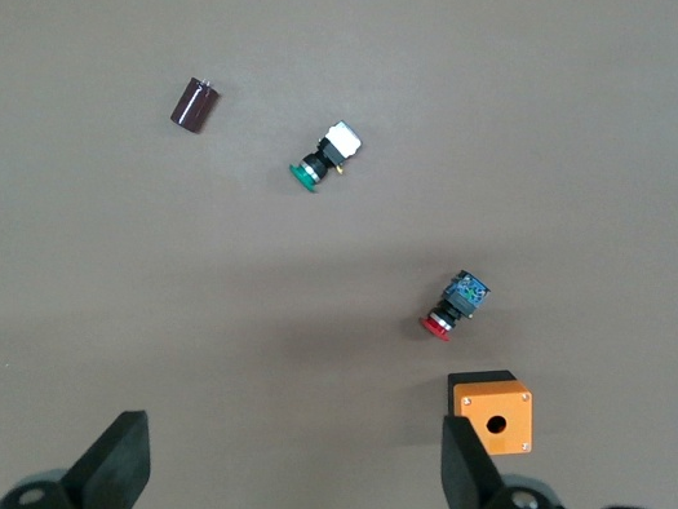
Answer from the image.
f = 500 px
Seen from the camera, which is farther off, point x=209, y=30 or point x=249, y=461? point x=249, y=461
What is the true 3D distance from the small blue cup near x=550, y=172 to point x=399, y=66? not in this picture
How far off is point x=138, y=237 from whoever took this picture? 56.6 centimeters
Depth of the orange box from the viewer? 54.7 centimeters
